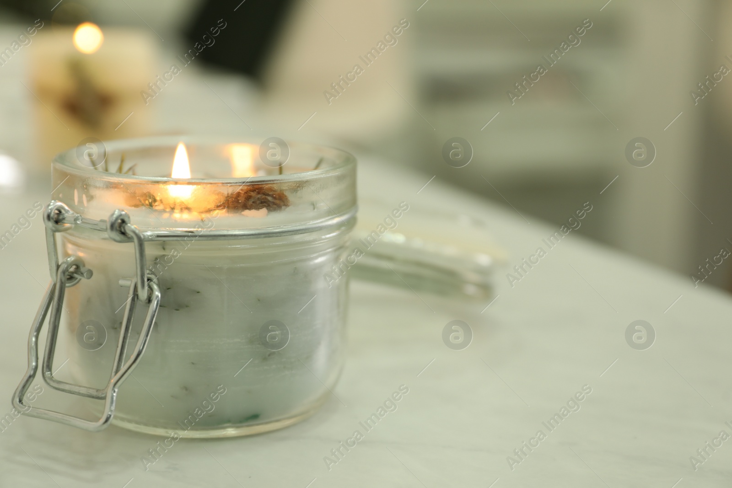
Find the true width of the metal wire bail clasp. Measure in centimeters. 3.4 cm
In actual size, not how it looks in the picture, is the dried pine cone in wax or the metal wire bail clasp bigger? the metal wire bail clasp
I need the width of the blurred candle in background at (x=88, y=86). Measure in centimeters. 8.4 cm
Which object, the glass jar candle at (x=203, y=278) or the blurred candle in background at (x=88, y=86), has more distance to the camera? the blurred candle in background
